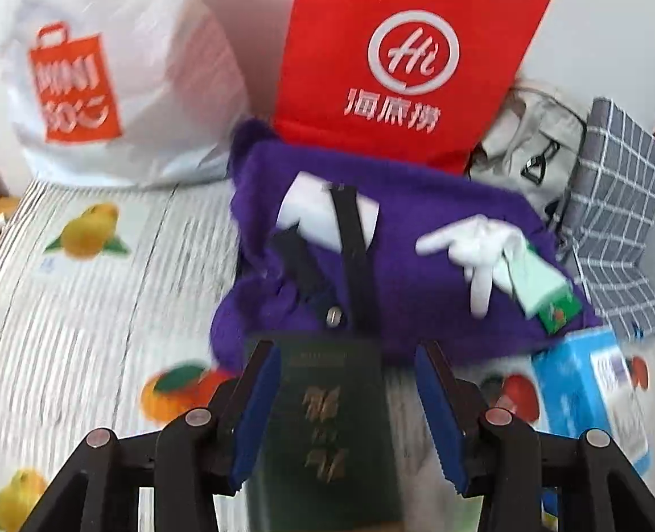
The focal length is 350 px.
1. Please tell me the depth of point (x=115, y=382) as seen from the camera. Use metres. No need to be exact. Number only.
0.20
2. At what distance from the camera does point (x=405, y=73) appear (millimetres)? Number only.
282
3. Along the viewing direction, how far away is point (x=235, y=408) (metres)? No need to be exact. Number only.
0.08
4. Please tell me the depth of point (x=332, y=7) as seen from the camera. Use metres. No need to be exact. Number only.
0.23
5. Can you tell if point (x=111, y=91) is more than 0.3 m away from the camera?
no
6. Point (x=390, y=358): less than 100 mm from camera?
no
